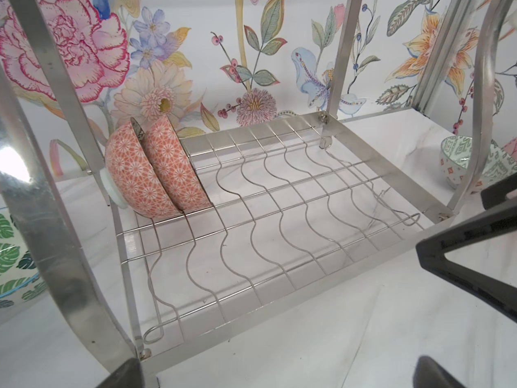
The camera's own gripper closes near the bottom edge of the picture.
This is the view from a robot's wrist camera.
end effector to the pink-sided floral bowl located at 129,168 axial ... 20.7 centimetres
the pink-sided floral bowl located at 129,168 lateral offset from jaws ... Left by 15.2 centimetres
